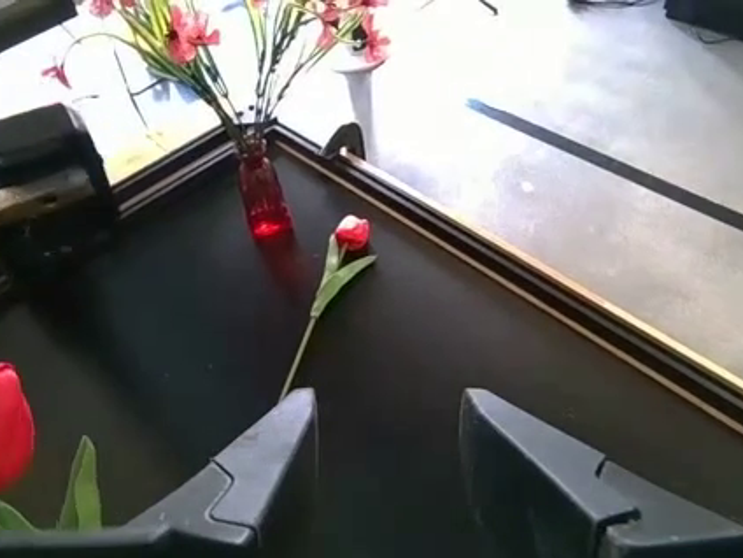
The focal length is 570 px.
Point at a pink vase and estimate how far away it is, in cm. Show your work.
Location: (258, 183)
Endpoints: (244, 142), (273, 235)
Span in the image = sqrt((273 - 244)^2 + (235 - 142)^2) = 97 px
Real span: about 11.7 cm
Depth = focal length * real span / span in the image = 570 * 11.7 / 97 = 68.8 cm
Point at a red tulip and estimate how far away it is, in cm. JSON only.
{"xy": [351, 234], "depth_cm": 65.0}
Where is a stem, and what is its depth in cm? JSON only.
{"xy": [312, 321], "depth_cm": 60.6}
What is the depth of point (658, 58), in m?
2.401
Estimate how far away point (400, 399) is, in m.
0.539
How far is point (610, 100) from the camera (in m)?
2.253
